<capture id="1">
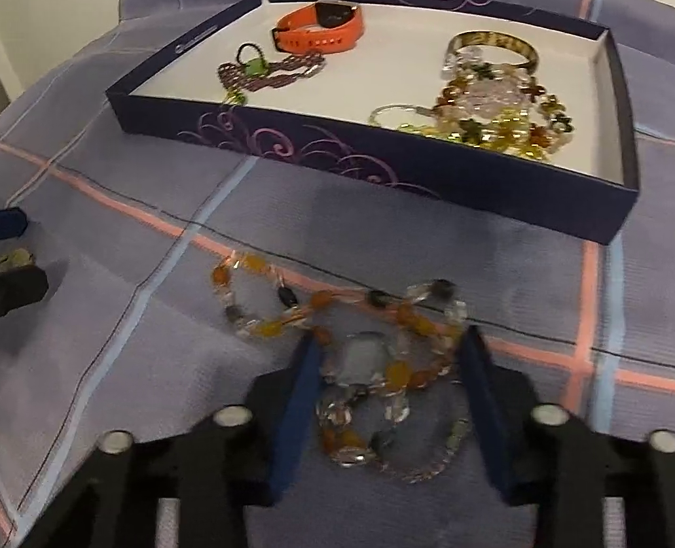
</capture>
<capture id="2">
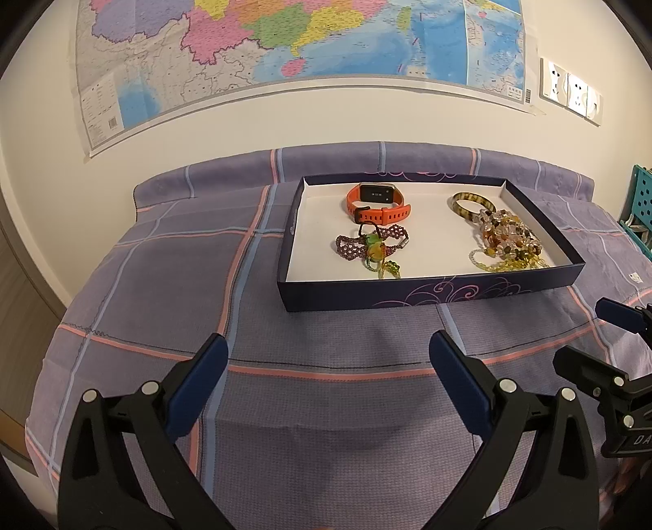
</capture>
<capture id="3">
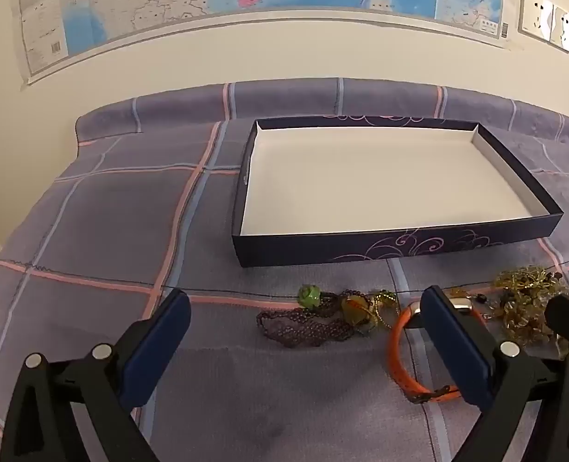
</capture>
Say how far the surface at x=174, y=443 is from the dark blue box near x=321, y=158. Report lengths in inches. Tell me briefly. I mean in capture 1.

5.2 inches

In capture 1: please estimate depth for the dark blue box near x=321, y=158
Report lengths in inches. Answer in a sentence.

It's 6.8 inches away.

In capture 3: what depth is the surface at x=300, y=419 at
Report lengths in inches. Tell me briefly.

Roughly 5.0 inches.

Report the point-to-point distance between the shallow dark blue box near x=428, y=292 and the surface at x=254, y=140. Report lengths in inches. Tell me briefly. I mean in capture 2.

Best guess: 13.9 inches.

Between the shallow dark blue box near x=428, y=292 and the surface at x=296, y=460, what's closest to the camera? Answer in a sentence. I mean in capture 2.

The closer one is the surface at x=296, y=460.

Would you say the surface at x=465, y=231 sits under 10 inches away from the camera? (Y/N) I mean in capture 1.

Y.

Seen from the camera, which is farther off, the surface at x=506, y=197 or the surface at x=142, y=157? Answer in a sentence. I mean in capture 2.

The more distant is the surface at x=142, y=157.

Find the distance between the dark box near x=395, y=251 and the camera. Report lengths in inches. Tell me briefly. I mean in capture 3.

Depth: 7.6 inches.

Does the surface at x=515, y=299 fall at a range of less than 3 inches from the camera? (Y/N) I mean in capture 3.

N.

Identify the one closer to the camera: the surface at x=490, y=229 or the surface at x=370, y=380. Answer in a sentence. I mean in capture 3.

The surface at x=370, y=380 is closer.

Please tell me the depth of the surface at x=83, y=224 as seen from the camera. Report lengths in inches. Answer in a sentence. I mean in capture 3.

It's roughly 9.3 inches from the lens.

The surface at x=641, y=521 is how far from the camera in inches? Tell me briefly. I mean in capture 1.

Looks like 1.9 inches.

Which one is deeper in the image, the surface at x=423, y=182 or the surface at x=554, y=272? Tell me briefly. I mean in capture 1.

The surface at x=423, y=182.

